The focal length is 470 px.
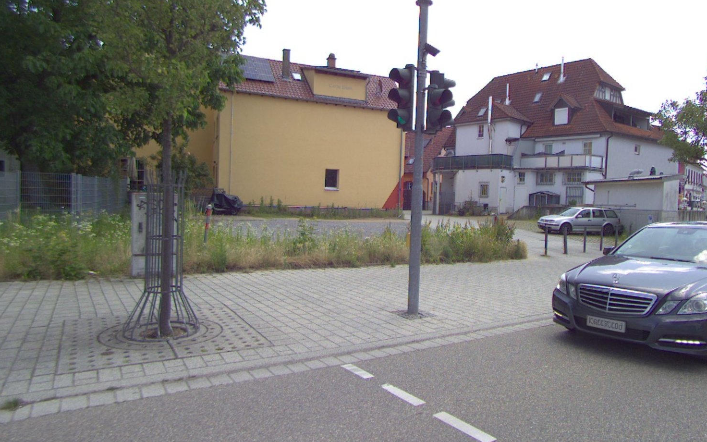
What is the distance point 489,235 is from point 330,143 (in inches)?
660

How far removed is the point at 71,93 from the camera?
16.1 meters

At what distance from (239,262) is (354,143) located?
20.4m

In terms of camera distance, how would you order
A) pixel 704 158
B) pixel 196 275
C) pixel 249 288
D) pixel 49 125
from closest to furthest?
1. pixel 249 288
2. pixel 196 275
3. pixel 704 158
4. pixel 49 125

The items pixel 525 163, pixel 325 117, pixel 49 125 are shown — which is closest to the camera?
pixel 49 125

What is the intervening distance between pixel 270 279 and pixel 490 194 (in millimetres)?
32771

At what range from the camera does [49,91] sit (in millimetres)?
15674

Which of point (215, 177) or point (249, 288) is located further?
point (215, 177)

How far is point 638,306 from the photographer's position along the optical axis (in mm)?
5290

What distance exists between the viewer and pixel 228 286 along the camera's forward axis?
799cm

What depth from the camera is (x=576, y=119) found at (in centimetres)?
3926

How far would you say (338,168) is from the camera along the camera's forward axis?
29.4m

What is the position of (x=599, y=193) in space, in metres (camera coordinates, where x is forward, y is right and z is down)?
(26.91, 14.28, -1.52)

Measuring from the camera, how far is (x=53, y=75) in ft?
43.2

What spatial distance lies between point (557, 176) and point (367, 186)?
1753 centimetres

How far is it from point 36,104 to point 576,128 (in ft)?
120

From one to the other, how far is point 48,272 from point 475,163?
3554cm

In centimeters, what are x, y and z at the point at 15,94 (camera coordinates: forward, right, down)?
(1754, -1224, -440)

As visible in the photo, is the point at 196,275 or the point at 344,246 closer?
the point at 196,275

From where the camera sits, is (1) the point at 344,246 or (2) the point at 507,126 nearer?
(1) the point at 344,246

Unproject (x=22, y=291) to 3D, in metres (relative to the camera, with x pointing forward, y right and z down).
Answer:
(7.07, -4.80, 0.98)

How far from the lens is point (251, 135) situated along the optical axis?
27337 millimetres

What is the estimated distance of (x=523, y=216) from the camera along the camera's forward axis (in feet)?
106
